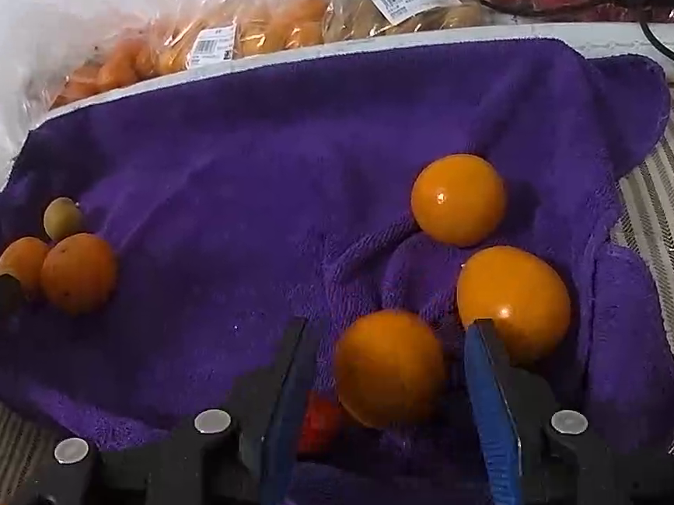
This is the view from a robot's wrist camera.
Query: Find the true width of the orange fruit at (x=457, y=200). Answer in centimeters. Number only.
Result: 3.4
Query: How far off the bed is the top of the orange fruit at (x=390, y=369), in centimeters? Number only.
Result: 4.1
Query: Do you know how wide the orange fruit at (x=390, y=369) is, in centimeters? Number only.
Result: 2.9
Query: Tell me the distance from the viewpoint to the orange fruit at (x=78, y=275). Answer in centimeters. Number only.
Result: 18.5
